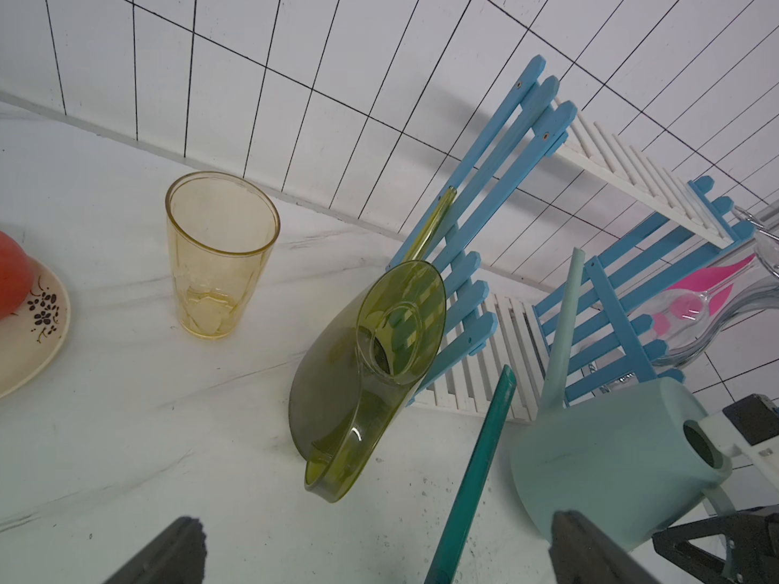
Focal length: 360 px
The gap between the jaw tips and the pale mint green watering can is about 34.8 centimeters.
